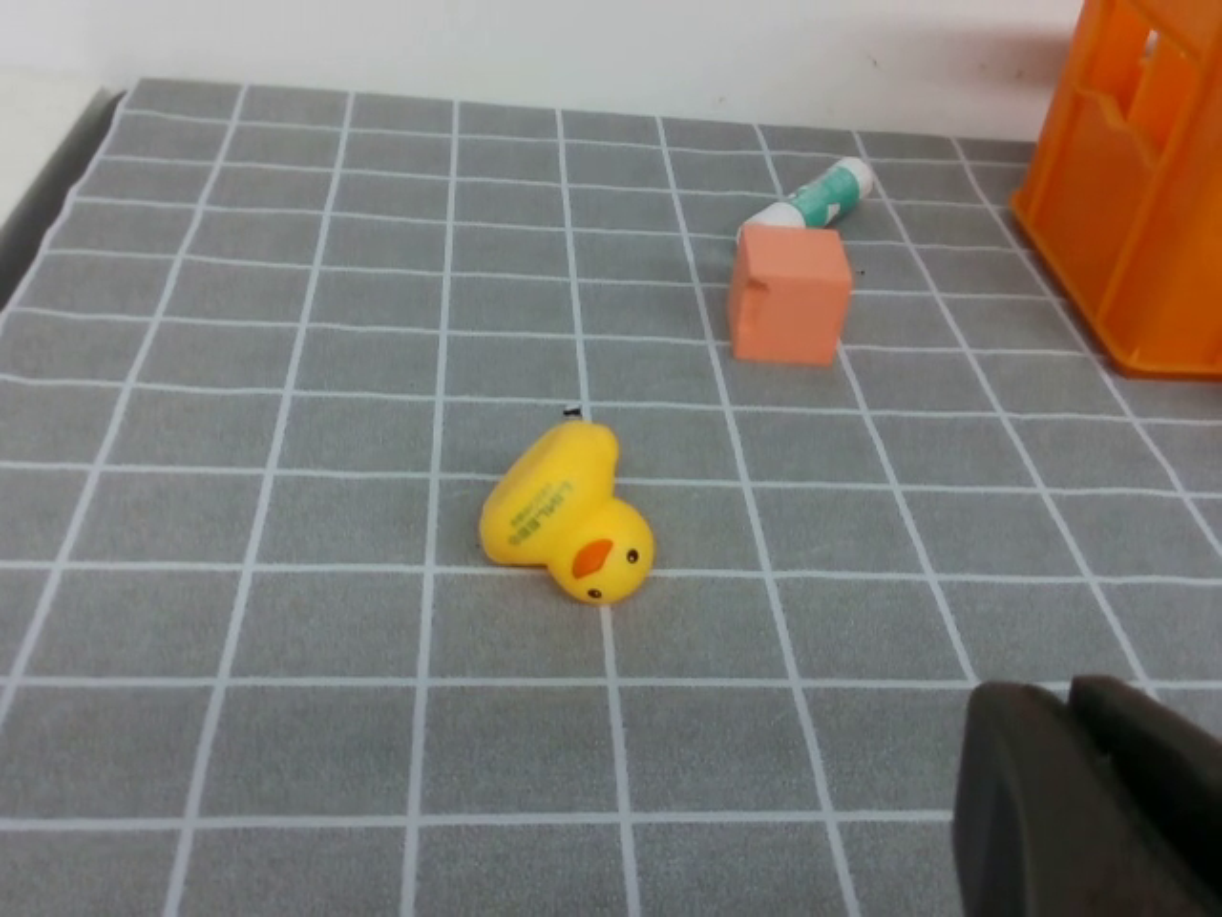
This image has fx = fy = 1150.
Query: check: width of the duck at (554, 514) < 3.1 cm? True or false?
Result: False.
